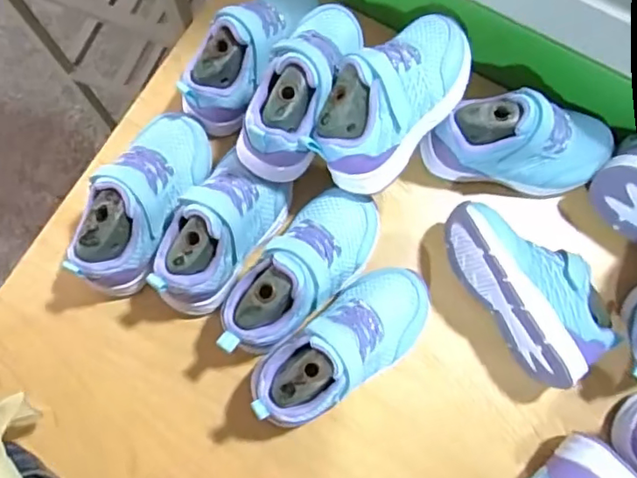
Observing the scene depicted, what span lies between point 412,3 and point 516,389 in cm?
33.6

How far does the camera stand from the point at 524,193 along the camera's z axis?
0.484m

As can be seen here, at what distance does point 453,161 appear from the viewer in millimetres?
459

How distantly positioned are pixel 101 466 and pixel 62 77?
1149 mm

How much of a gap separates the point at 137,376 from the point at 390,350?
0.662 feet

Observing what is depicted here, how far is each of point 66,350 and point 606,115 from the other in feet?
1.608

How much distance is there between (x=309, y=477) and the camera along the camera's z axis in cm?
42.9

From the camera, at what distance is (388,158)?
42.0cm

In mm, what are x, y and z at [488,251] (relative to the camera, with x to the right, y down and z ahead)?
(124, 9, 406)

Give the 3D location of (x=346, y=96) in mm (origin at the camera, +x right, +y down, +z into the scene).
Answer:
(20, -101, 395)

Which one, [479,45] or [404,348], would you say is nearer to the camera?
[404,348]

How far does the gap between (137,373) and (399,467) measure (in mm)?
219

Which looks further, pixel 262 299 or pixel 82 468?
pixel 82 468

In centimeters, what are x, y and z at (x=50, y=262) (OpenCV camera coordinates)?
(-22.2, 1.9, 46.2)

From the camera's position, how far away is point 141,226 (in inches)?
16.26

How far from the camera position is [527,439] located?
0.441m

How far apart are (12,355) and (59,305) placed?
5.3cm

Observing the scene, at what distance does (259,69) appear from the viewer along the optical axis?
0.450 meters

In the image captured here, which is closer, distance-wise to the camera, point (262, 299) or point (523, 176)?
point (262, 299)

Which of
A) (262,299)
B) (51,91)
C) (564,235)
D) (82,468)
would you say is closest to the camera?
(262,299)

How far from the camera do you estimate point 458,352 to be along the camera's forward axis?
456mm

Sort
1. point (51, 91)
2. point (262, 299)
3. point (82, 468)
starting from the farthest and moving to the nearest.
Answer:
point (51, 91)
point (82, 468)
point (262, 299)

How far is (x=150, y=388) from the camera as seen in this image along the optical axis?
17.45 inches
